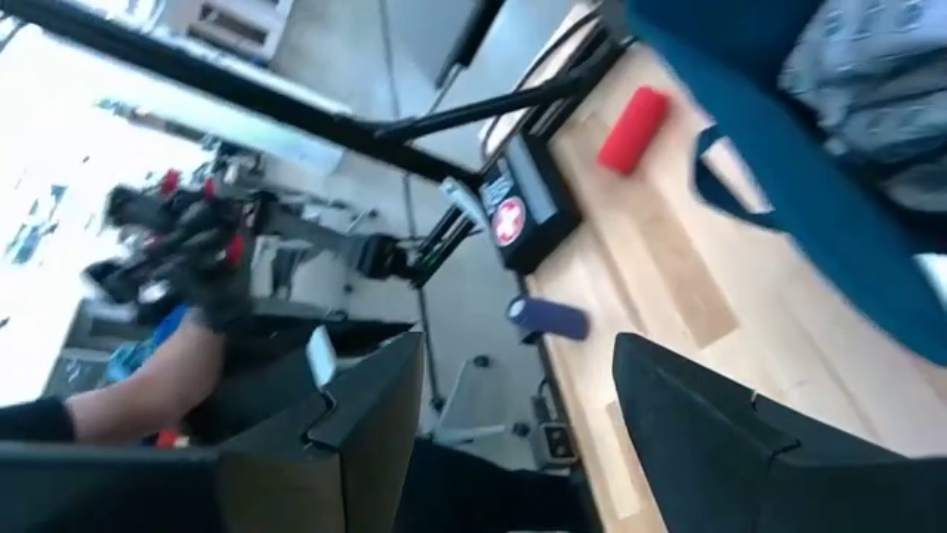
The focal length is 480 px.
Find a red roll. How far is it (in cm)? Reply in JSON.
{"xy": [642, 117], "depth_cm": 56.9}
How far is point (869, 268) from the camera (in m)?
0.177
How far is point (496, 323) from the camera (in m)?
2.104
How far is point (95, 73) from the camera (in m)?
3.656
